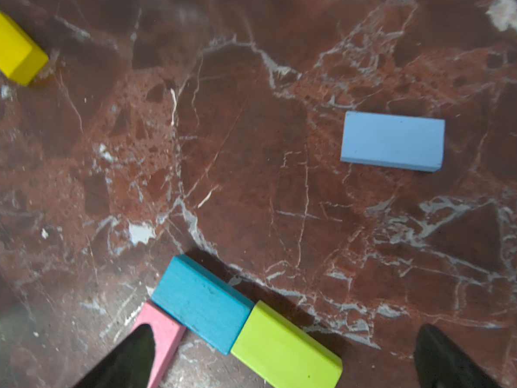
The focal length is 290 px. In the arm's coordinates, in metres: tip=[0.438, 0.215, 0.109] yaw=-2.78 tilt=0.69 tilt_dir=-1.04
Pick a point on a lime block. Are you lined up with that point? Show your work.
Lime block: at (285, 356)
Spot straight below the gripper: (306, 287)
Offset right in the picture ≈ -0.012 m
Offset up in the picture ≈ -0.034 m
Picture right, in the arm's axes = (cos(yaw), sin(yaw)) = (cos(-2.78), sin(-2.78)) = (-0.935, -0.354)
Picture up, in the arm's axes = (-sin(yaw), cos(yaw)) = (0.354, -0.935)
Move = offset right × picture right + offset up × picture up = -0.012 × (-0.935, -0.354) + (-0.034) × (0.354, -0.935) = (-0.001, 0.036) m
New position = tip + move = (0.438, 0.215) + (-0.001, 0.036) = (0.437, 0.251) m
Length of the move = √((-0.001)² + 0.036²) = 0.036 m
Lined up (within 0.02 m)? 0.036 ≥ 0.02, so no
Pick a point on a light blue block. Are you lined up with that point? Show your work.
Light blue block: at (393, 140)
Spot straight below the gripper: (306, 287)
Offset right in the picture ≈ 0.057 m
Offset up in the picture ≈ 0.084 m
Picture right, in the arm's axes = (cos(yaw), sin(yaw)) = (cos(-2.78), sin(-2.78)) = (-0.935, -0.354)
Picture up, in the arm's axes = (-sin(yaw), cos(yaw)) = (0.354, -0.935)
Move = offset right × picture right + offset up × picture up = 0.057 × (-0.935, -0.354) + 0.084 × (0.354, -0.935) = (-0.024, -0.099) m
New position = tip + move = (0.438, 0.215) + (-0.024, -0.099) = (0.414, 0.116) m
Length of the move = √((-0.024)² + (-0.099)²) = 0.102 m
Lined up (within 0.02 m)? 0.102 ≥ 0.02, so no
